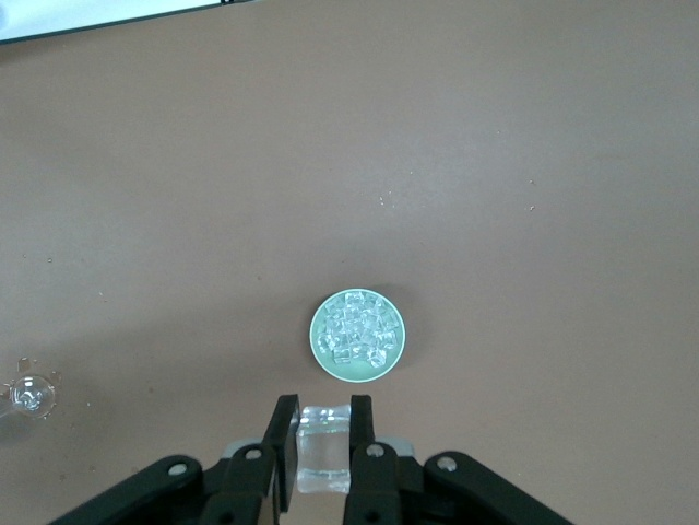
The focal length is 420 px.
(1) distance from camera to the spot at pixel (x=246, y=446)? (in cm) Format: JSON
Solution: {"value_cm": 11.8}
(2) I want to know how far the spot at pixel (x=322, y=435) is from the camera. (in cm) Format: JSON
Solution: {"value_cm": 17.1}
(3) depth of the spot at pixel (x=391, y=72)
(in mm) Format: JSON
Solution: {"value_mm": 612}
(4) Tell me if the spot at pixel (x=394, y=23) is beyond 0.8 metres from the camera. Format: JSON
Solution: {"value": false}
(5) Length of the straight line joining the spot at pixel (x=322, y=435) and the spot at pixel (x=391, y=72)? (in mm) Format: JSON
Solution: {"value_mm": 565}
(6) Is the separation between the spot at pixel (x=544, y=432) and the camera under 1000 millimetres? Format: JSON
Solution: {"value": true}
